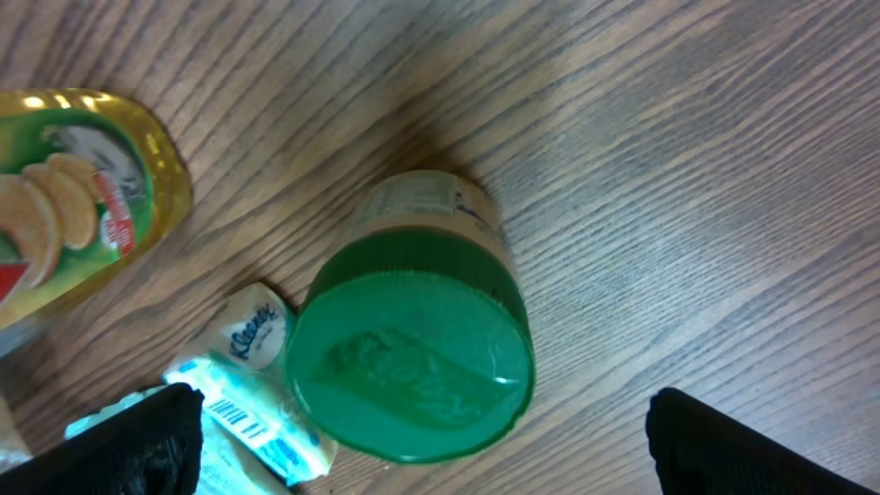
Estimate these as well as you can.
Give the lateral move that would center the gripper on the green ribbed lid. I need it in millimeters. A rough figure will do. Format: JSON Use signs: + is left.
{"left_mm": 7}

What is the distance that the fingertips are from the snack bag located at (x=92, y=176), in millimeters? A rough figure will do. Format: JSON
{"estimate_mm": 128}

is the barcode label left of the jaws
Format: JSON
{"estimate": true}

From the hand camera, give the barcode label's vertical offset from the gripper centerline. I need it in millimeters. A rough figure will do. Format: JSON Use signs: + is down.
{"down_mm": 63}

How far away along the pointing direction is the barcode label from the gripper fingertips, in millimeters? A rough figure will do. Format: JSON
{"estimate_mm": 58}

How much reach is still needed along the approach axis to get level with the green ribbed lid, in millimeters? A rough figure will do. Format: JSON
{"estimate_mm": 20}

